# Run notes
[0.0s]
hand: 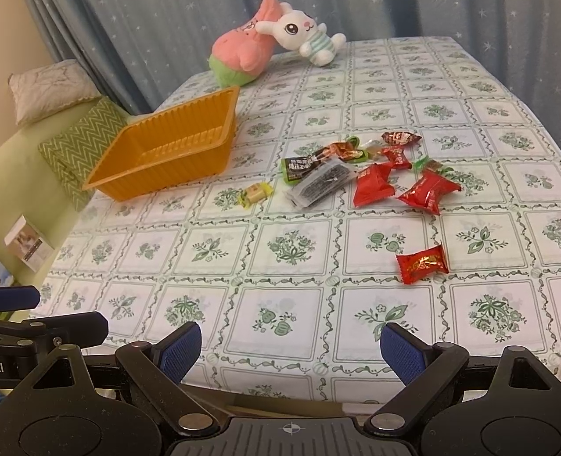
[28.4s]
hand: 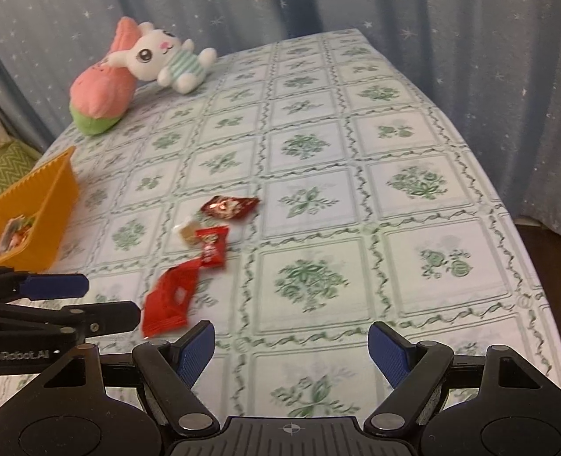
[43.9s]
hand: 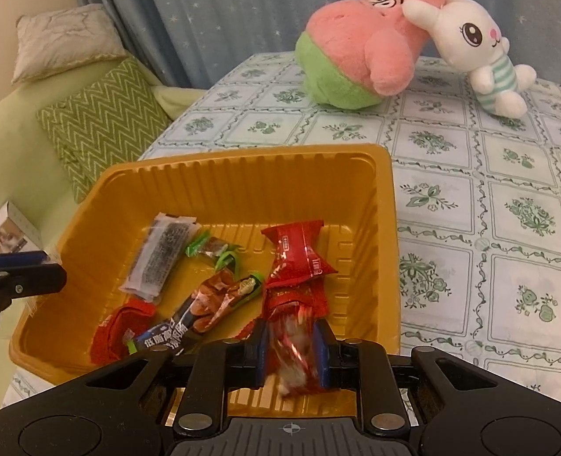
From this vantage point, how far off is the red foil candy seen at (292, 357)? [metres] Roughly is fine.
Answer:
about 0.18 metres
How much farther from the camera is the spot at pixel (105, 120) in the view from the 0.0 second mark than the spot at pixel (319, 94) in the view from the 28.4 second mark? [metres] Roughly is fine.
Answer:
0.86 metres
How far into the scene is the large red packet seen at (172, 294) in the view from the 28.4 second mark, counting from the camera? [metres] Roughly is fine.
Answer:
about 0.24 metres
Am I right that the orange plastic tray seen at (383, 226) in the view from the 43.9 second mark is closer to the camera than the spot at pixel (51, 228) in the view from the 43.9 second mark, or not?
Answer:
yes
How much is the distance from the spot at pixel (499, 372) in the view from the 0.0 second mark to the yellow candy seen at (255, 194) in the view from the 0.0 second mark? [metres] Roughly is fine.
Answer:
about 0.37 metres
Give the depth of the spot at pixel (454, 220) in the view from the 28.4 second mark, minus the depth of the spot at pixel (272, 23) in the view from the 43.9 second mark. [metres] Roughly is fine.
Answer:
-0.52 metres
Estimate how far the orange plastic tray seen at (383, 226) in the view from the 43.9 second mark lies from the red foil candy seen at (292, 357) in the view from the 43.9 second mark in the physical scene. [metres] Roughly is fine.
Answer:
about 0.09 metres
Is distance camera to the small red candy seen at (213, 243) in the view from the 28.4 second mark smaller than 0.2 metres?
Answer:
no
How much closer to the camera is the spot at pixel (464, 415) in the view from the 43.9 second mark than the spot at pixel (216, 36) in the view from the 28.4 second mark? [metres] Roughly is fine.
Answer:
0.71 metres
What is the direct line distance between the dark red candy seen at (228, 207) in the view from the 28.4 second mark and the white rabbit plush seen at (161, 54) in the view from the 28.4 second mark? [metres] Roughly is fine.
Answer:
about 0.41 metres
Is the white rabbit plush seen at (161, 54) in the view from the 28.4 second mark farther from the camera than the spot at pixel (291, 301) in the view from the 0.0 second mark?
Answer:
yes
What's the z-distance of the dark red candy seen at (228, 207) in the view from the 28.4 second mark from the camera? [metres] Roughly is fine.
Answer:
about 0.30 metres
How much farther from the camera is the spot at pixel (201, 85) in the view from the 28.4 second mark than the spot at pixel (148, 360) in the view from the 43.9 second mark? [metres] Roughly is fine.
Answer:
0.51 metres
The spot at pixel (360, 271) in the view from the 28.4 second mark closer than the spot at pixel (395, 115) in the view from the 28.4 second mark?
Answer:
yes
